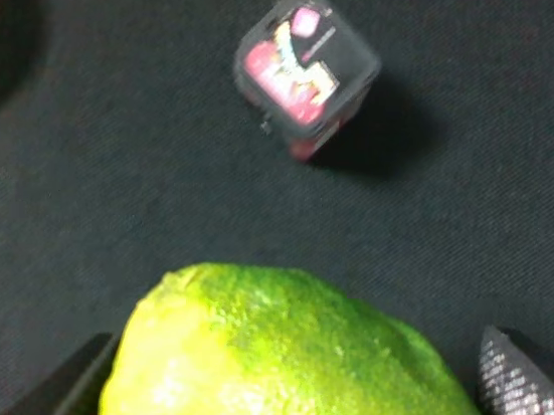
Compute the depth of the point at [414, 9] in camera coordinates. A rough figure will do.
Approximately 30 cm.

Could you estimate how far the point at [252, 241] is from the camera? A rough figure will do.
The point at [252, 241] sits about 30 cm away.

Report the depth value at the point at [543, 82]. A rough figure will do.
I'd say 30 cm.

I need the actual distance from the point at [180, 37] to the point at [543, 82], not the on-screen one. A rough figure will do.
Looks like 18 cm.

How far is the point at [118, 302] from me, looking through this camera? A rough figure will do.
30 cm from the camera.

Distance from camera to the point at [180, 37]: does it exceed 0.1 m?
yes

